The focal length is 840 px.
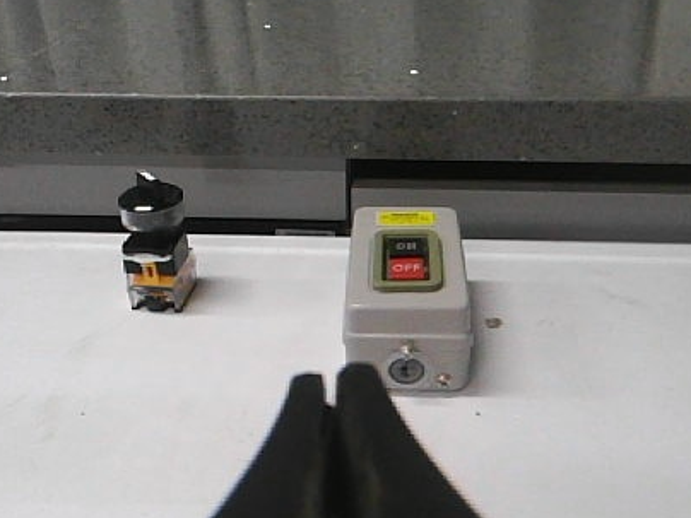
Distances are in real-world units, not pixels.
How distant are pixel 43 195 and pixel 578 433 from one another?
0.36 metres

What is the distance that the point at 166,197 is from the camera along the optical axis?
446mm

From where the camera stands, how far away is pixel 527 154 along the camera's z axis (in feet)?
1.61

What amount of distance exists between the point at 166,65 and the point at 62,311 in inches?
7.08

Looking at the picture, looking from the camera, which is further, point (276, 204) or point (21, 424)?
point (276, 204)

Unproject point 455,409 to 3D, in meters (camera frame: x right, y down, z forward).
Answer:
(0.050, 0.069, 0.393)

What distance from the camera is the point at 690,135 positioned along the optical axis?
1.563ft

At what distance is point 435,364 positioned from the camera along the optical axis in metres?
0.39

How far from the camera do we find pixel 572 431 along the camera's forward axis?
379 mm

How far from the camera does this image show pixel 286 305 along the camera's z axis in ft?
1.54

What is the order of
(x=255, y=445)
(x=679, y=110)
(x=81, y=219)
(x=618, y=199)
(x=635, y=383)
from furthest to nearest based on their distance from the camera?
1. (x=81, y=219)
2. (x=618, y=199)
3. (x=679, y=110)
4. (x=635, y=383)
5. (x=255, y=445)

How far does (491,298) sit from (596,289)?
0.196 ft

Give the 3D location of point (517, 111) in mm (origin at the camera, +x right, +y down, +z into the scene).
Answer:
(98, -84, 478)

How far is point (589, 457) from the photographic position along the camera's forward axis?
366mm

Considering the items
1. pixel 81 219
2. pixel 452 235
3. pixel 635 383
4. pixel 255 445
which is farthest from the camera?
pixel 81 219

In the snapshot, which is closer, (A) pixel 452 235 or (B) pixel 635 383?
(B) pixel 635 383

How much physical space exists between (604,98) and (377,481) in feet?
1.42

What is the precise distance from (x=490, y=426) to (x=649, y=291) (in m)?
0.15

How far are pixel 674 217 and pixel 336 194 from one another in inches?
8.14

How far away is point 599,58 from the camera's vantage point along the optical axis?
54.4 centimetres

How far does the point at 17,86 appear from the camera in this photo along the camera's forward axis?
514 millimetres

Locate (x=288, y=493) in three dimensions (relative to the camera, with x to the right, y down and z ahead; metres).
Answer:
(-0.006, 0.022, 0.082)

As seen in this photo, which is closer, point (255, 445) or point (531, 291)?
point (255, 445)
